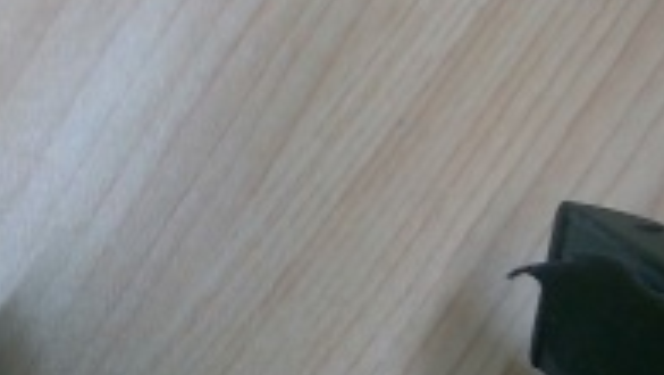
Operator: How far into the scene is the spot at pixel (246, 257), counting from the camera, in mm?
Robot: 108
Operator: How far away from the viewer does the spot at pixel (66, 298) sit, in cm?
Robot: 10
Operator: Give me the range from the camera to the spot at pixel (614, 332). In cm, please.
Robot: 9
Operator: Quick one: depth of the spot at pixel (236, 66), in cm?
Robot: 12
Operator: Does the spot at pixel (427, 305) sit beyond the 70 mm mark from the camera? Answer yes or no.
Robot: Yes.
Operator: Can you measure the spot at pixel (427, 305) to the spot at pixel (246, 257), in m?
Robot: 0.03
